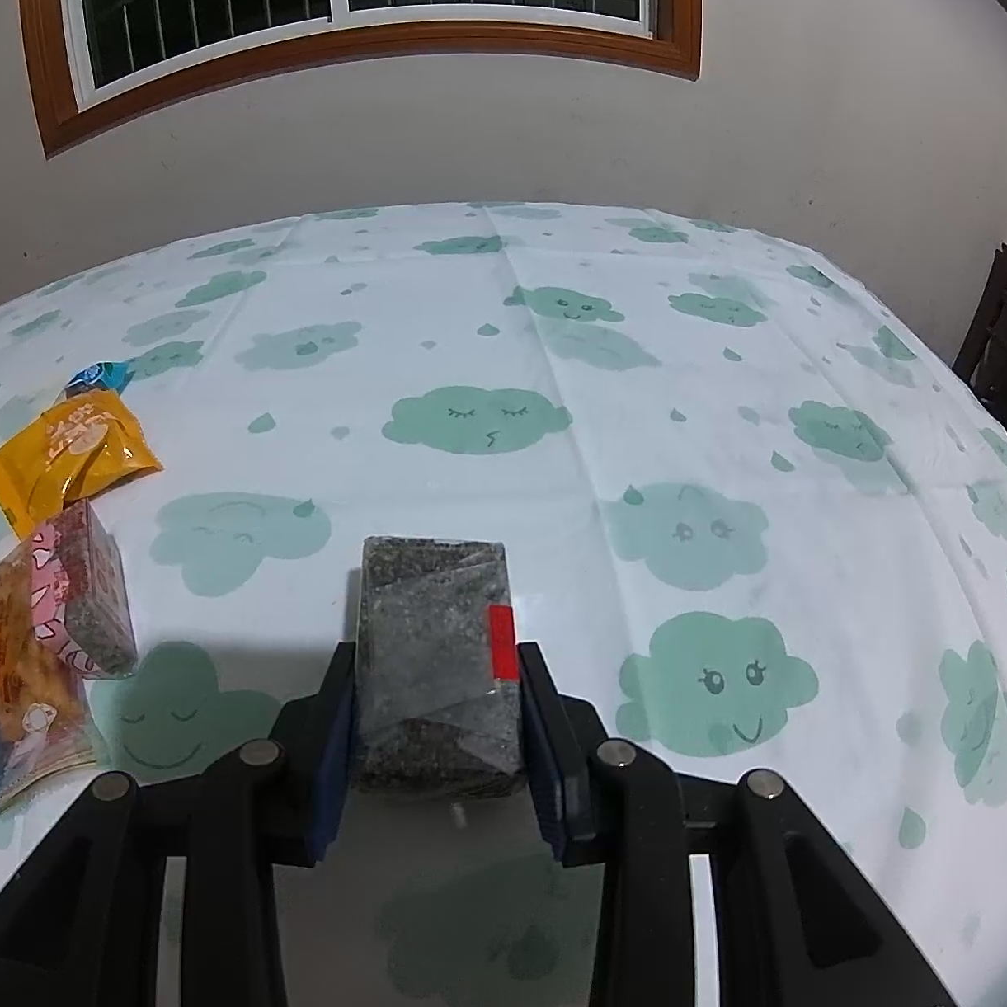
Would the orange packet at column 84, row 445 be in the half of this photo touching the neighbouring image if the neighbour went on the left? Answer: Yes.
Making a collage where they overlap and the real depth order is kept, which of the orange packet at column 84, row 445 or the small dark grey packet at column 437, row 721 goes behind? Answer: The orange packet.
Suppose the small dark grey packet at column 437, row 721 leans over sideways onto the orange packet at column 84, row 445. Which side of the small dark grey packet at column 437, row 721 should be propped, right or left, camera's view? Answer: Left.
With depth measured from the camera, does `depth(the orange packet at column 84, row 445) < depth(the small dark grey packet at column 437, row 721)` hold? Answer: No.
